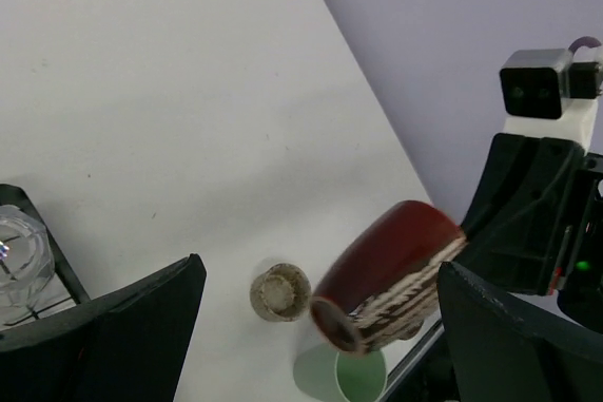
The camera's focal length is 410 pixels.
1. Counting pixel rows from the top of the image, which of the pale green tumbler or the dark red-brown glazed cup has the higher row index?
The pale green tumbler.
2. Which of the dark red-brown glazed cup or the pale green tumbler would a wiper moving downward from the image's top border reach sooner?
The dark red-brown glazed cup.
